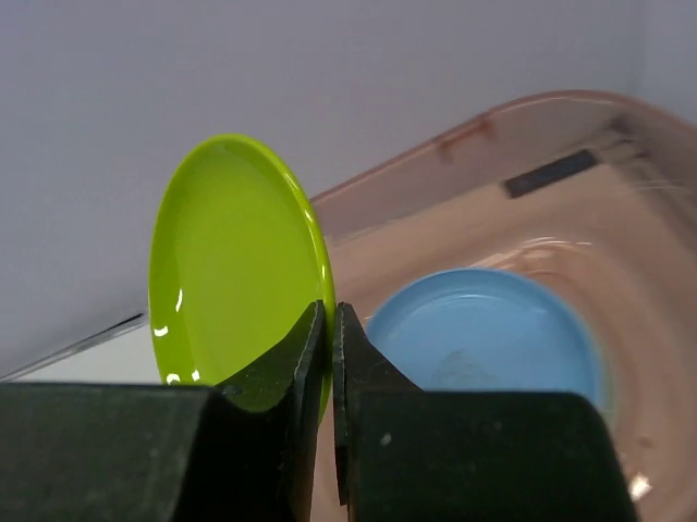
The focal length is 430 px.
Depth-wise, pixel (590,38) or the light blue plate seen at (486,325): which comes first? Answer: light blue plate seen at (486,325)
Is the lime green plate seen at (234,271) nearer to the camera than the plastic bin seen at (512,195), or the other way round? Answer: lime green plate
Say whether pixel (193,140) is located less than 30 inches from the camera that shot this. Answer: Yep.
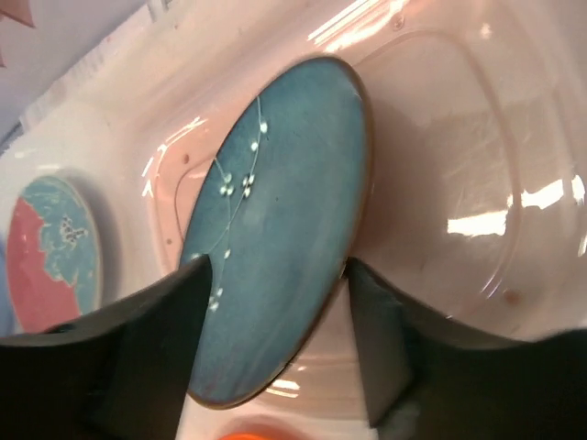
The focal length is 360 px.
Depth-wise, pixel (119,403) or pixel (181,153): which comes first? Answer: pixel (119,403)
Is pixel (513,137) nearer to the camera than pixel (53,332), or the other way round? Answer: pixel (53,332)
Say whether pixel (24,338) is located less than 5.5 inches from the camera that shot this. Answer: Yep.
